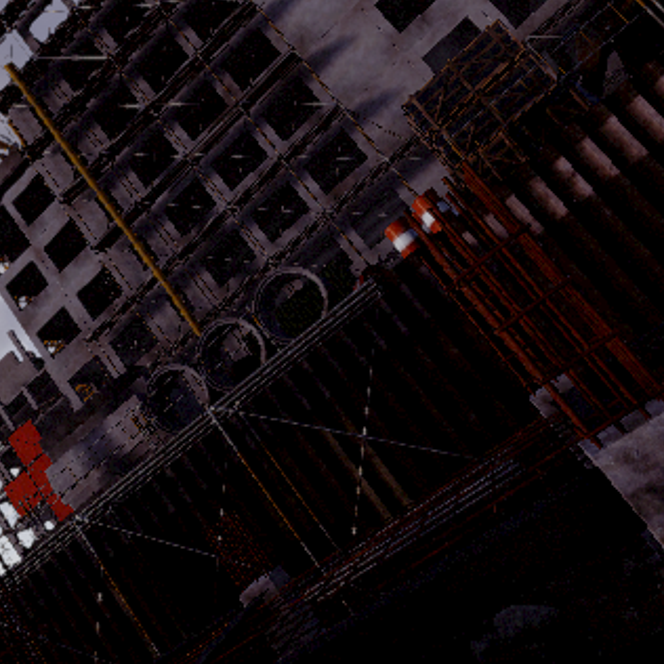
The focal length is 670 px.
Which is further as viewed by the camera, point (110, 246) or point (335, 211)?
point (110, 246)

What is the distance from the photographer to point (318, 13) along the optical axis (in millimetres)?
39228

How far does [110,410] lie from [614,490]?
1730 centimetres

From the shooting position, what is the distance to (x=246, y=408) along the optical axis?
47.7 ft

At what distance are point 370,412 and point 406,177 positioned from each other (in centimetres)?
2611

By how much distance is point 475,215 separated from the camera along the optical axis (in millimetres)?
4437

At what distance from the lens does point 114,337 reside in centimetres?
4119

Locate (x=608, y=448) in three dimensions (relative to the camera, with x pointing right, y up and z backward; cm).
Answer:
(155, -69, -419)

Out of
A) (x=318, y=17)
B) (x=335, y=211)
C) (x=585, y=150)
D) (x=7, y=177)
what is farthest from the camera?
(x=7, y=177)

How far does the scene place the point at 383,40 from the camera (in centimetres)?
3848

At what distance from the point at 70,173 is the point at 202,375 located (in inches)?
1272

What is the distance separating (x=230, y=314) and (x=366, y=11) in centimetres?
1782

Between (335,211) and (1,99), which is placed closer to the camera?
(335,211)

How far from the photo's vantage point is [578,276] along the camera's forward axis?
13318 millimetres

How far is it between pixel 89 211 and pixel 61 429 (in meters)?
25.6

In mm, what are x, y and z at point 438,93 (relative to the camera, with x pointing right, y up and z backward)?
(1993, 4804, -14834)

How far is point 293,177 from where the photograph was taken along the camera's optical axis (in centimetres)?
3921

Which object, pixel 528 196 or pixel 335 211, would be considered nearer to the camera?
pixel 528 196

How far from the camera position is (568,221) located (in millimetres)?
13405

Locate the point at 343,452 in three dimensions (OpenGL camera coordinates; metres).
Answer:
(0.15, -2.53, -14.02)

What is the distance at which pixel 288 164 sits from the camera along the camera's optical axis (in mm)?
39033

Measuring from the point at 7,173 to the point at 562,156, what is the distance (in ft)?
165

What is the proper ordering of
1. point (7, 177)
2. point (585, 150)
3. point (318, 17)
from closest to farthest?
1. point (585, 150)
2. point (318, 17)
3. point (7, 177)
